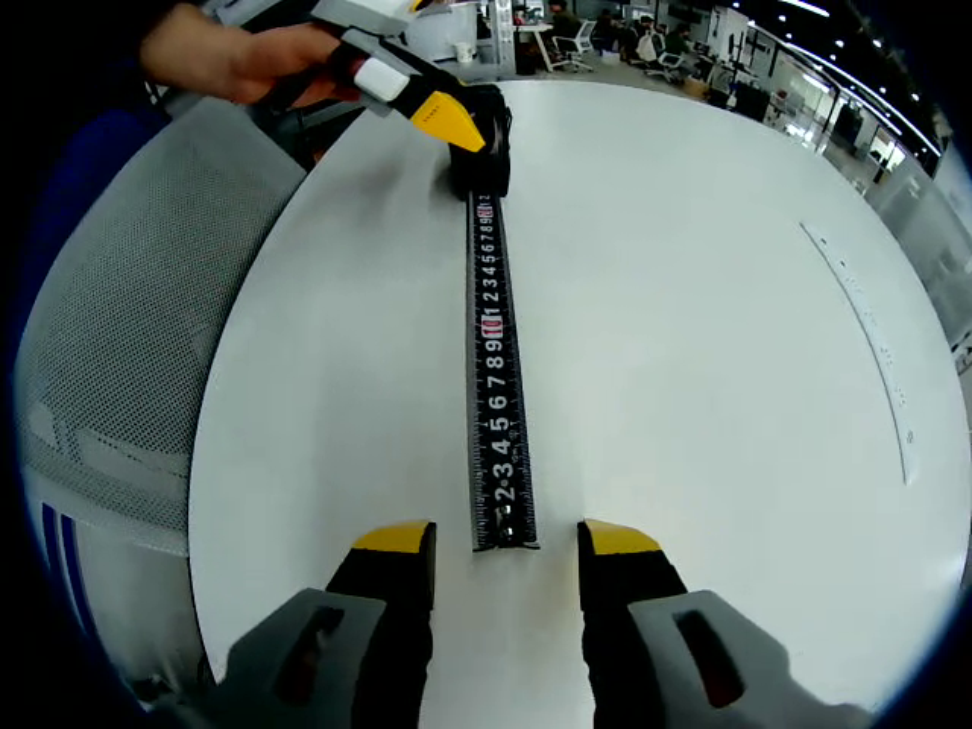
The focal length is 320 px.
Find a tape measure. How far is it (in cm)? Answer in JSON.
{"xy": [501, 485], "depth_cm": 11.7}
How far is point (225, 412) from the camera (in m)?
0.16
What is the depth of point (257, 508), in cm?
13.5
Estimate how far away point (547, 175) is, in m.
0.23
